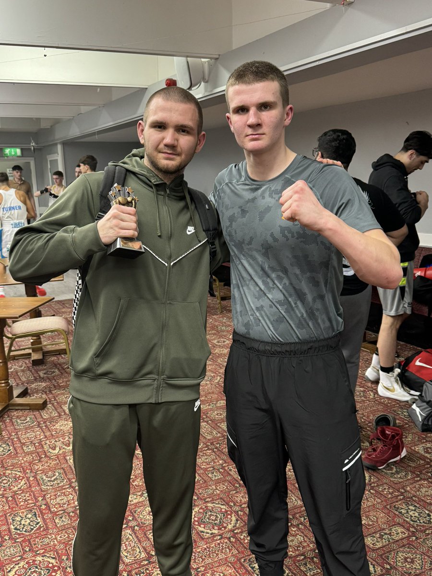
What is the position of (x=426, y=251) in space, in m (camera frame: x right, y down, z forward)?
(2.59, -0.45, 6.37)

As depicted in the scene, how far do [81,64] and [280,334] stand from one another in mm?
6755

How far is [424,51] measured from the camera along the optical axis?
14.5ft

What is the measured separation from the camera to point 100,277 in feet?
5.29

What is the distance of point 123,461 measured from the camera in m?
1.67

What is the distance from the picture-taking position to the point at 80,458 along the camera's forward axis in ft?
5.44

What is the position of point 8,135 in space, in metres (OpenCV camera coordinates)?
(-6.60, -4.85, 16.47)

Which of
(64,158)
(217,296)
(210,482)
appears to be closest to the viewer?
(210,482)

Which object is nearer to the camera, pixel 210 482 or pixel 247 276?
pixel 247 276

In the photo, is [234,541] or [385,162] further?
[385,162]

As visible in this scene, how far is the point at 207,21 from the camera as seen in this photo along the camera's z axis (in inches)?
213

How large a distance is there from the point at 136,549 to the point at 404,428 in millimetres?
2102

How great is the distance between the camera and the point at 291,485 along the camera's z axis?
9.73ft

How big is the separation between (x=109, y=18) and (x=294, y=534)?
4.59 metres

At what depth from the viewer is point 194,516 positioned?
8.84 ft

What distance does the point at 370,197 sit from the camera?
2.74 metres

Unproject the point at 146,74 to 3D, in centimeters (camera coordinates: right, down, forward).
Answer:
(-103, -316, 766)

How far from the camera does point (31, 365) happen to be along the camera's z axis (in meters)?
5.19

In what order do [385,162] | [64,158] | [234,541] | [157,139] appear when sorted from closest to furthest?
[157,139], [234,541], [385,162], [64,158]

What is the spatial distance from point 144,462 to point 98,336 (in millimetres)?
486

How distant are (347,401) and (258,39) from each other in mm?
4472

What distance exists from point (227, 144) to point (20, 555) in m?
9.66

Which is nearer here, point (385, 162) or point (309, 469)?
point (309, 469)
